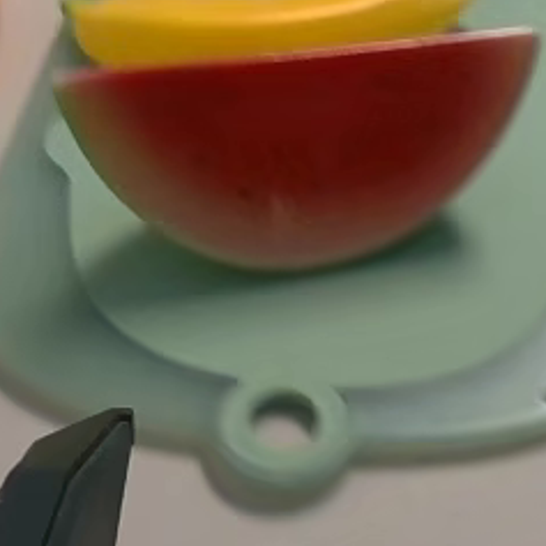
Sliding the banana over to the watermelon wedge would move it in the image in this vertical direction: down.
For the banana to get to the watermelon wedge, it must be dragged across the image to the right.
